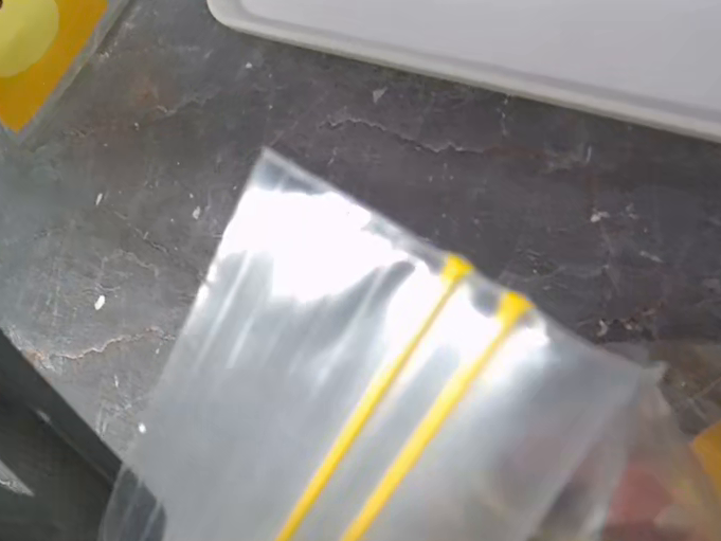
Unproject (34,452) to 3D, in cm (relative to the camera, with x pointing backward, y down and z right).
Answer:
(-10.1, 2.6, -5.0)

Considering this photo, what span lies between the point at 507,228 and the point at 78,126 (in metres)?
0.269

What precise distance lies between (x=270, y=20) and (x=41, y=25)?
138 mm

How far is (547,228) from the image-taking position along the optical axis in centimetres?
25.9

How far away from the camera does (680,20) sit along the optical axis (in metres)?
0.259

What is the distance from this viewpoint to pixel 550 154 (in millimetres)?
267

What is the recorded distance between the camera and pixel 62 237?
15.42 inches

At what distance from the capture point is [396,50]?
1.012 feet

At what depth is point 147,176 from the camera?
0.369m

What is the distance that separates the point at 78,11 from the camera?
396mm

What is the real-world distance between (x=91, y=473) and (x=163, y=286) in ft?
0.804

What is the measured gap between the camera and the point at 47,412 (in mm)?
99

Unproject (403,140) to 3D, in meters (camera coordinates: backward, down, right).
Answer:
(-0.296, -0.045, 0.012)

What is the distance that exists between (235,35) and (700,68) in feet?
0.648

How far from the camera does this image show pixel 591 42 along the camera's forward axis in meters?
0.271

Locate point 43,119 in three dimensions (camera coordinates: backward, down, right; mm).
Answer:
(-435, -93, -201)
